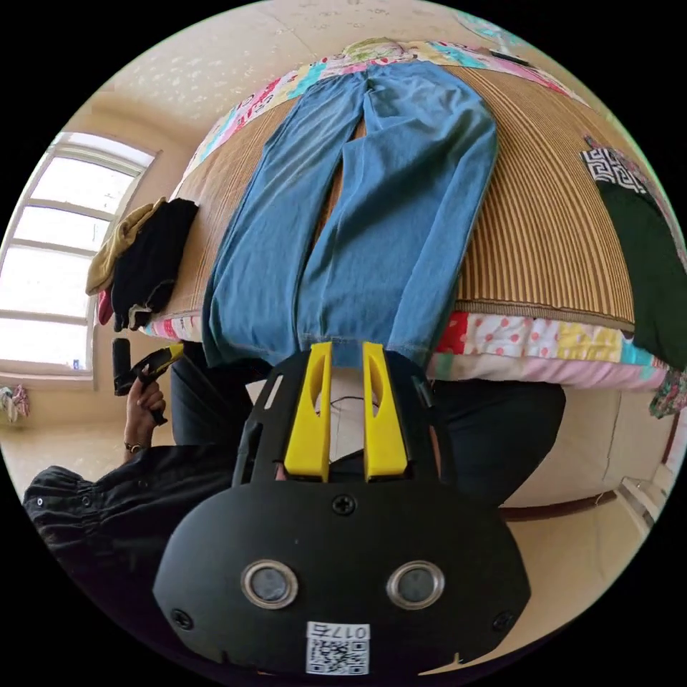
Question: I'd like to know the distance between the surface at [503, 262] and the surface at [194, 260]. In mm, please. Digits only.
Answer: 726

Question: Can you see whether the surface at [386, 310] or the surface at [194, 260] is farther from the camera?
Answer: surface at [194, 260]

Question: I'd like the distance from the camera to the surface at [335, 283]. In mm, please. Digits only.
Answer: 268

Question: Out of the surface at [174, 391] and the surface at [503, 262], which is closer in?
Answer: surface at [503, 262]

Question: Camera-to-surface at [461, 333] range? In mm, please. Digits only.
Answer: 226

